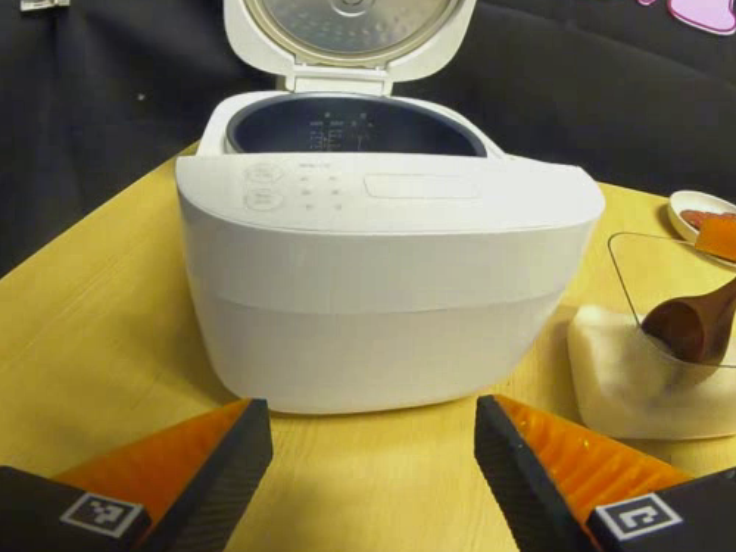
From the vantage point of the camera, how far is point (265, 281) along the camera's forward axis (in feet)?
0.650

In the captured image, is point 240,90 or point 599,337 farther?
point 240,90

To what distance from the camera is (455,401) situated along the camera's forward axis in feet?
1.060

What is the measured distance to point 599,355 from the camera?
0.317 metres

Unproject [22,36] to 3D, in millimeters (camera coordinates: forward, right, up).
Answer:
(559, -621, 442)

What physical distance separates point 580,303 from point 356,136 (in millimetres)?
290

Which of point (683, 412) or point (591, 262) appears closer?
point (683, 412)

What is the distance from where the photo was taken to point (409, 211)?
191 mm

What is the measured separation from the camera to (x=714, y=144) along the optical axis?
66.7cm

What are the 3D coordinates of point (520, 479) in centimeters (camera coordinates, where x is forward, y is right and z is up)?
(10.8, 3.8, -6.1)

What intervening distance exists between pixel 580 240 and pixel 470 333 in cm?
7.8

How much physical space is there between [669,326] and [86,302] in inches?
18.53

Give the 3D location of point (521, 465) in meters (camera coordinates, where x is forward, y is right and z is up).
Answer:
(0.109, 0.039, -0.058)

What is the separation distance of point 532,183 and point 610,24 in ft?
2.065

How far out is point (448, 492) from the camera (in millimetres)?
261

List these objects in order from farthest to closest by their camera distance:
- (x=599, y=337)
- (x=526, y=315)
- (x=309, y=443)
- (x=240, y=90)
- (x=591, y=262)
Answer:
(x=240, y=90) → (x=591, y=262) → (x=599, y=337) → (x=309, y=443) → (x=526, y=315)

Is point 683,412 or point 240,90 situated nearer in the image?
point 683,412

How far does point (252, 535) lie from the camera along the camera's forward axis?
0.223 metres

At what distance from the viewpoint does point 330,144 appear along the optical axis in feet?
1.453

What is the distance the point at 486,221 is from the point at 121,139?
2.849ft

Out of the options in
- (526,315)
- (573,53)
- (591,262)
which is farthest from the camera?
(573,53)

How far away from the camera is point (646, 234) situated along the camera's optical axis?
568mm

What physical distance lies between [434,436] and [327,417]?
7.2 centimetres
